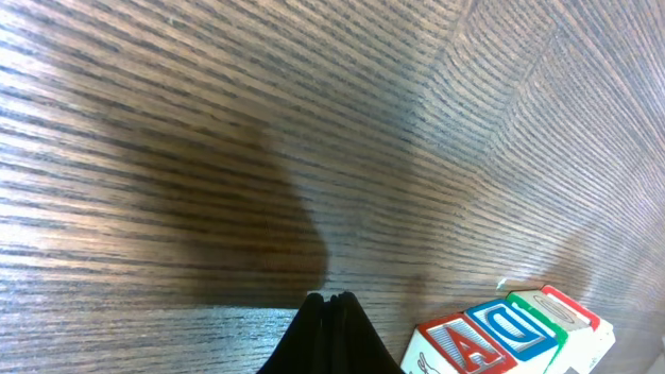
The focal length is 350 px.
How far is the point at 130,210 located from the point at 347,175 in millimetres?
49

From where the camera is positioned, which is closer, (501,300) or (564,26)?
(564,26)

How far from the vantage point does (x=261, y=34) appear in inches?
2.53

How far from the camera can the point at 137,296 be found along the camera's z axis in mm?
74

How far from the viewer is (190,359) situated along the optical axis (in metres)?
0.09

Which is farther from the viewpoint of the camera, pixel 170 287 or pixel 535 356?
pixel 535 356

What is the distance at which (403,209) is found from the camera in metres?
0.10

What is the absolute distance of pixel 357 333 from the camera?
0.07 m

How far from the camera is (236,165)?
0.07 m

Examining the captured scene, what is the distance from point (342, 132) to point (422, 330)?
9.5 cm

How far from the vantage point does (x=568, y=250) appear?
0.19 meters

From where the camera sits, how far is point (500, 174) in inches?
4.89

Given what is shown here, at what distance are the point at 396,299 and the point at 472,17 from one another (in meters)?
0.09

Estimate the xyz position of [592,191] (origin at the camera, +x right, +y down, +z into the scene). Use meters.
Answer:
(0.132, 0.002, 0.173)

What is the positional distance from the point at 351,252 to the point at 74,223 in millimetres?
67

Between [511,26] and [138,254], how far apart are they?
0.362 feet

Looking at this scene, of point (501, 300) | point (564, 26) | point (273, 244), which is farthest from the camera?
point (501, 300)

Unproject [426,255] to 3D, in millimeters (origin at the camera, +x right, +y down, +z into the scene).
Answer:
(33, 24, 122)

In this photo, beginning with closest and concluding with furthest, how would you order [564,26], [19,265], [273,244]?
[19,265] < [273,244] < [564,26]

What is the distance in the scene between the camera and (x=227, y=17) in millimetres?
60

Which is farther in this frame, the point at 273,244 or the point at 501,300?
the point at 501,300

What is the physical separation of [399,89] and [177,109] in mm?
51

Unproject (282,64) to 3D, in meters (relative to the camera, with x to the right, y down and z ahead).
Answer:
(-0.010, -0.024, 0.069)
